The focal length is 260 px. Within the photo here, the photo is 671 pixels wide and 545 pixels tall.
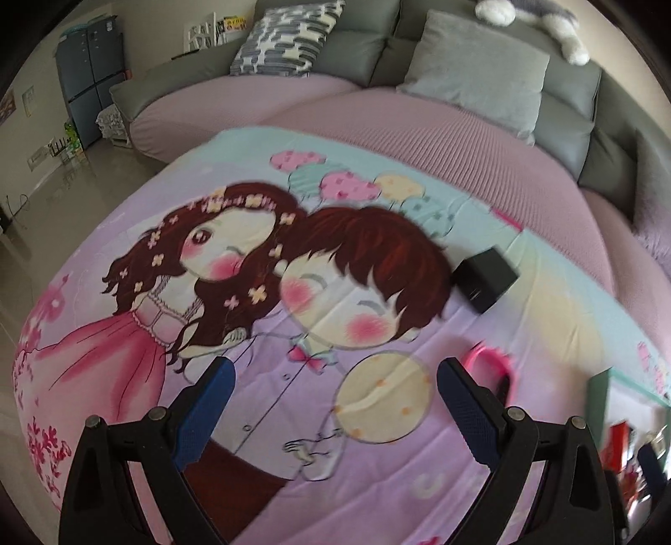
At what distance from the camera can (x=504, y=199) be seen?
0.975ft

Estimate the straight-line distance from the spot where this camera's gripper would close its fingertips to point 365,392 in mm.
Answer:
45

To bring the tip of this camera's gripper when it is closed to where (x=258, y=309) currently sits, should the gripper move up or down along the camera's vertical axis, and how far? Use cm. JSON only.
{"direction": "up", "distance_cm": 2.0}

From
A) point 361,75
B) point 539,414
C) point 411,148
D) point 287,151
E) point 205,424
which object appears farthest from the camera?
point 361,75

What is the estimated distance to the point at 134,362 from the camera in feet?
0.48

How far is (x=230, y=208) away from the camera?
22.8cm

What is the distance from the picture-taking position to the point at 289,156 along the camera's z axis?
0.944 ft

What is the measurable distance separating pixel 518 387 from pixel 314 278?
0.606 feet

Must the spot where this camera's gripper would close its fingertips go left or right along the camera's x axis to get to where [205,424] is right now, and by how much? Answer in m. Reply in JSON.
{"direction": "left", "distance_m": 0.047}

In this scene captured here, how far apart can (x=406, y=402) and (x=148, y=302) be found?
0.21m

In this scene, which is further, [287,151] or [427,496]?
[287,151]

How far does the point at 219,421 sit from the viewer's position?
137 mm

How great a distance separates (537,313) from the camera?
18.7cm

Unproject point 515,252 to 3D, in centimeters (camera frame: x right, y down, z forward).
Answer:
(19.7, -4.0, 22.8)

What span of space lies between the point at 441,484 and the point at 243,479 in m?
0.12

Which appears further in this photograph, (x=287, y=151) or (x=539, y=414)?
(x=287, y=151)

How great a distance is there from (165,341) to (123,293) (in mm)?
78

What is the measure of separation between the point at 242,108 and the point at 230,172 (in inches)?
15.08

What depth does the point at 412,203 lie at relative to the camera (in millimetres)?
250

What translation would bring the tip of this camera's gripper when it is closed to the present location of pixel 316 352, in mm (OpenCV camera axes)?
(-12, 8, 38)

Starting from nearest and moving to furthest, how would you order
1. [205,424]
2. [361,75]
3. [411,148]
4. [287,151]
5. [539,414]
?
[205,424]
[539,414]
[287,151]
[411,148]
[361,75]

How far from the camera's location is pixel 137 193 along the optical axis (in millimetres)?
254

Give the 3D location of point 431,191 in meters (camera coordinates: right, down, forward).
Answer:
(0.113, -0.113, 0.270)

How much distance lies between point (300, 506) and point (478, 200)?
1.182 ft

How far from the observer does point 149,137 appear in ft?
2.01

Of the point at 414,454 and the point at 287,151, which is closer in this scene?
the point at 414,454

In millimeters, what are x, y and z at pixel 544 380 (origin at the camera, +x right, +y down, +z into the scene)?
(178, 78, 154)
